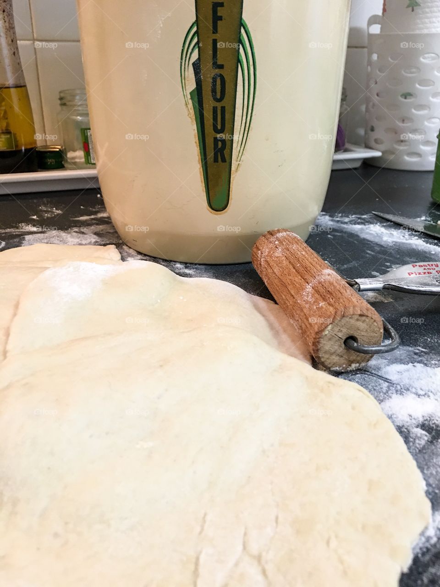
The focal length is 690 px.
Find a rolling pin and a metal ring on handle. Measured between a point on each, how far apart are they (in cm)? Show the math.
Rolling pin: at (316, 301), depth: about 43.2 cm
Metal ring on handle: at (375, 347), depth: about 41.6 cm
Gap across the image: about 4.3 cm
Depth gap = 43.2 - 41.6 = 1.6 cm
Total distance = sqrt(gap across the image^2 + depth gap^2) = sqrt(4.3^2 + 1.6^2) = 4.6 cm
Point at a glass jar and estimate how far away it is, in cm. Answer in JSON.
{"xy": [75, 130], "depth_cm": 74.5}
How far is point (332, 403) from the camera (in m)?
0.401
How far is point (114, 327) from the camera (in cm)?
43.3
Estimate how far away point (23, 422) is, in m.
0.375
